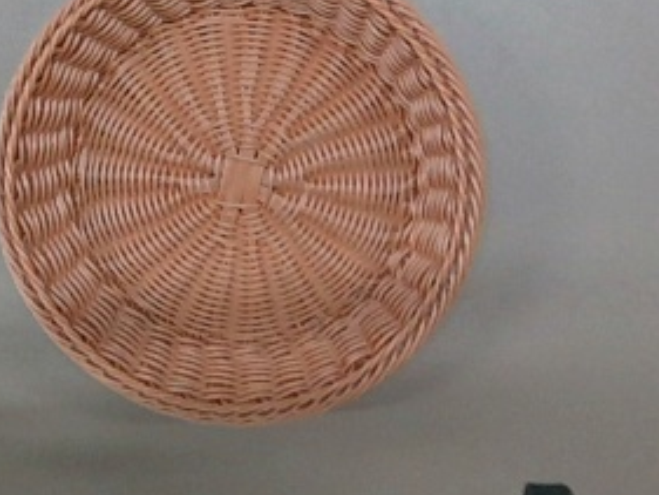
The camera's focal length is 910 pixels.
The basket at (242, 177) and the spot at (59, 231): distance (millimetres)?
120 millimeters

Tell me the distance between the camera and the basket at (242, 177). In millimetres, please.
580 millimeters

Distance of the spot at (615, 430) from the lens (millimetres)?
630 millimeters

Estimate depth: the spot at (327, 242). In millimetres, please.
589 millimeters

